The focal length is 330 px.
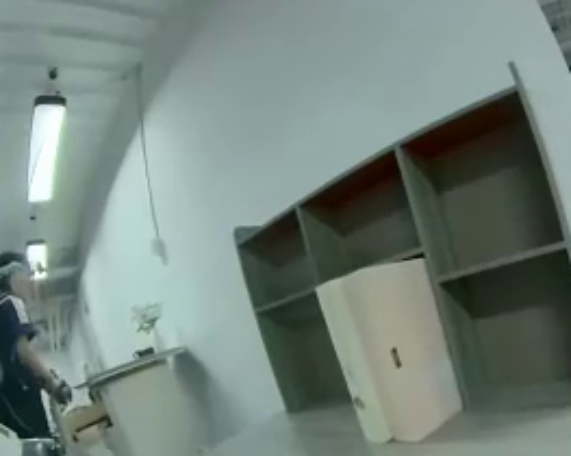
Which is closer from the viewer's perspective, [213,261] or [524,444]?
[524,444]

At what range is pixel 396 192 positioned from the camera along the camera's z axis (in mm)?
771

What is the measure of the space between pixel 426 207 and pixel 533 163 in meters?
0.23

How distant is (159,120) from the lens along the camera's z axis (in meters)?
1.92

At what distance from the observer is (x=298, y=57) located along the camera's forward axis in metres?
1.06

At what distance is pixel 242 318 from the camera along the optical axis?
1.31 m

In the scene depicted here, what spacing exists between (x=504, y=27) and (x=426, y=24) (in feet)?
0.63

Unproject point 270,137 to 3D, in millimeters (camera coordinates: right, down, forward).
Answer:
(-55, -291, 1152)

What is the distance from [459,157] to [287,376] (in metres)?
0.80

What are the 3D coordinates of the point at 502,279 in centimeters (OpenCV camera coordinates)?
(42.8, 8.5, 56.2)

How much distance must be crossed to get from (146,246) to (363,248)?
1.64 meters

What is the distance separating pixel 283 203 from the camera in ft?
3.60

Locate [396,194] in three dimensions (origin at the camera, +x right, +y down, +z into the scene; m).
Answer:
(0.253, -0.088, 0.770)

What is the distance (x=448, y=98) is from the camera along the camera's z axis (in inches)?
26.78

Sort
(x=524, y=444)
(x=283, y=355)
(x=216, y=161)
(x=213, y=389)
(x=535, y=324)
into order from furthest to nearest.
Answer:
(x=213, y=389), (x=216, y=161), (x=283, y=355), (x=535, y=324), (x=524, y=444)

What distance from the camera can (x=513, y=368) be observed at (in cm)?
52.3

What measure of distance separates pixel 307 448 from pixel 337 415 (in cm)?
17.8

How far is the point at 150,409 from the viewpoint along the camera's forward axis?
1.32 metres

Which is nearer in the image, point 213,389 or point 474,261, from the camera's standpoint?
point 474,261

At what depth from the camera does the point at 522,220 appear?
0.54 m

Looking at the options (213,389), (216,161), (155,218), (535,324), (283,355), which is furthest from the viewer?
(155,218)

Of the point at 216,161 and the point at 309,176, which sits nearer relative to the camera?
the point at 309,176

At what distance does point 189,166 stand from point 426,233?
1.26 meters
